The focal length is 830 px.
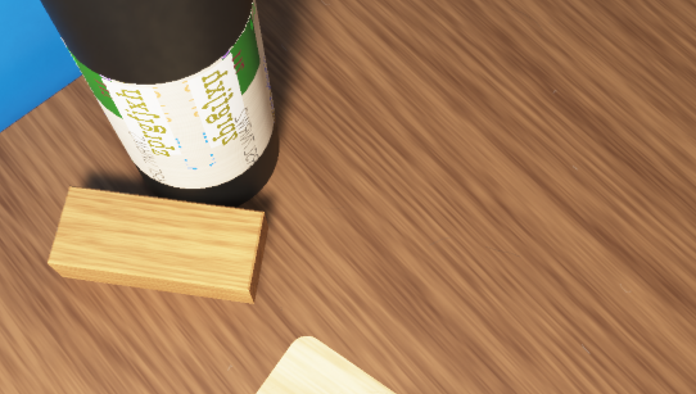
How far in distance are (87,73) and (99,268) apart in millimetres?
132

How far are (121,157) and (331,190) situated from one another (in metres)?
0.132

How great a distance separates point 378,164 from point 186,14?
21.3 cm

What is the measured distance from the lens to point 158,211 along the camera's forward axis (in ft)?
1.526

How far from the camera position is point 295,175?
50.5 centimetres

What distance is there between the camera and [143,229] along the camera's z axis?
18.16 inches

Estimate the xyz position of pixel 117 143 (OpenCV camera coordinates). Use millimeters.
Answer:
(-143, -34, 513)

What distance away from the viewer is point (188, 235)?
0.460m

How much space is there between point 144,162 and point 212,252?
0.202 feet

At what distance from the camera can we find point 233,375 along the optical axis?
46.0cm

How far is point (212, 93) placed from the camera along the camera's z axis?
37.4cm

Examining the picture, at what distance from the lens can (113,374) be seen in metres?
0.460

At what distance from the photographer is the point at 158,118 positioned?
0.381m

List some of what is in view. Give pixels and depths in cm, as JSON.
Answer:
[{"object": "block", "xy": [159, 244], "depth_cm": 45.8}]

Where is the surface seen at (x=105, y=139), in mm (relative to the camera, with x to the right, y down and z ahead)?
(-151, -36, 514)
